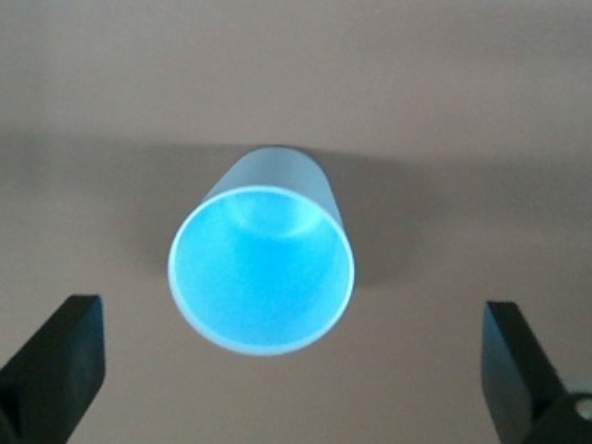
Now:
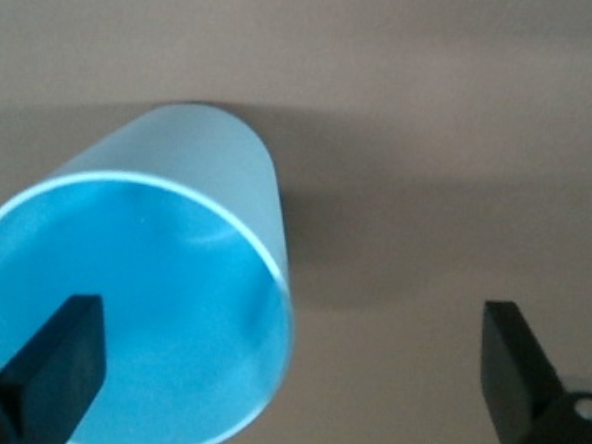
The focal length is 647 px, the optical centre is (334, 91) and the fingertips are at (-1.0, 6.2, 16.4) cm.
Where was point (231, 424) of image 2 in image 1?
[303, 336]
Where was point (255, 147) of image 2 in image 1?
[324, 179]
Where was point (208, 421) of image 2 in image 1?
[286, 337]
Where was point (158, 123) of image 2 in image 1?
[266, 160]
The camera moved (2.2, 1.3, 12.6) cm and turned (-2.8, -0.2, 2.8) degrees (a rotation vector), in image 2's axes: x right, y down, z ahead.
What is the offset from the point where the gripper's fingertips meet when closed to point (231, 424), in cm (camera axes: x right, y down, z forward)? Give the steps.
Same point in image 1: (303, 336)
Lens distortion: small
Corrected for the turn = (303, 336) rotated by (2.8, 0.2, -2.8) degrees = (317, 302)
Parallax in y = 302 - 424 = -122 px
Pixels from centre = 302 - 91 = 211 px
Depth = (focal length * move down - pixels from centre * move ahead) / parallax = (647 * 1.3 - 211 * 12.6) / (-122) = (841.1 - 2658.6) / (-122) = -1817.5 / (-122) = 14.9 cm
Right of the camera = (x - centre x) * depth / focal length = (231 - 334) * 14.9 / 647 = -2.4 cm
Down from the camera = (y - centre y) * depth / focal length = (424 - 91) * 14.9 / 647 = 7.7 cm
Offset = (right, down, depth) - fingertips = (-2.4, 7.7, 14.9) - (-1.0, 6.2, 16.4) = (-1.4, 1.5, -1.5) cm
Would closing now pinch that exact spot? maybe
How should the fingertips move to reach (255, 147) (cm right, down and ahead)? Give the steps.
Same point in image 1: (324, 179)
Lens distortion: small
Corrected for the turn = (324, 179) rotated by (2.8, 0.2, -2.8) degrees = (330, 147)
Parallax in x = 330 - 255 = 75 px
Pixels from centre = 330 - 334 = -4 px
Depth = (focal length * move right - pixels from centre * move ahead) / parallax = (647 * 2.2 - (-4) * 12.6) / 75 = (1423.4 - (-50.4)) / 75 = 1473.8 / 75 = 19.7 cm
Right of the camera = (x - centre x) * depth / focal length = (255 - 334) * 19.7 / 647 = -2.4 cm
Down from the camera = (y - centre y) * depth / focal length = (147 - 91) * 19.7 / 647 = 1.7 cm
Offset = (right, down, depth) - fingertips = (-2.4, 1.7, 19.7) - (-1.0, 6.2, 16.4) = (-1.4, -4.5, 3.3) cm
Would closing now pinch that exact spot? no
